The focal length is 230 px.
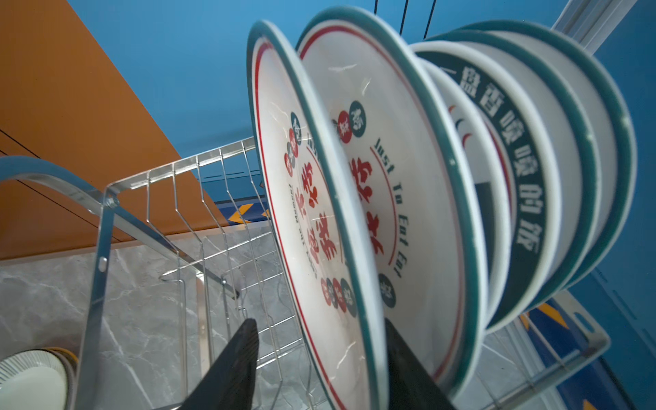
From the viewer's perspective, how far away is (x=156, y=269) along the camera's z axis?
20.51 inches

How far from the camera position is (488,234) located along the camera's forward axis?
9.1 cm

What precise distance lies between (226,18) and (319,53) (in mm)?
213

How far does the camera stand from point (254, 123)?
0.176 meters

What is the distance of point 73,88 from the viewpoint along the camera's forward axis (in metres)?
0.295

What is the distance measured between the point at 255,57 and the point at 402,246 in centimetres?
11.8

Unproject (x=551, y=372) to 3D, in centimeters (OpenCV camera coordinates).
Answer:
(13.4, 9.3, 13.3)

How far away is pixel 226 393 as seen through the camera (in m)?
0.066

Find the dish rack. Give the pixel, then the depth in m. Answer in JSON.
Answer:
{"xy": [100, 248], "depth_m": 0.184}

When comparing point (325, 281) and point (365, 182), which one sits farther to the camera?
point (325, 281)

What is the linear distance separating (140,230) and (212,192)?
0.831 ft

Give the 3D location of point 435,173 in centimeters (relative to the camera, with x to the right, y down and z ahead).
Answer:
(3.5, -0.8, 6.9)

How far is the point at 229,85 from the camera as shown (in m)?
0.318

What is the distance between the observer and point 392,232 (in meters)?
0.109

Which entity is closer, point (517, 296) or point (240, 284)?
point (517, 296)

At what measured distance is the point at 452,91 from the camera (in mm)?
93

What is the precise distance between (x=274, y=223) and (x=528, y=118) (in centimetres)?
18.3

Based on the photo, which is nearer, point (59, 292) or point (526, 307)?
point (526, 307)
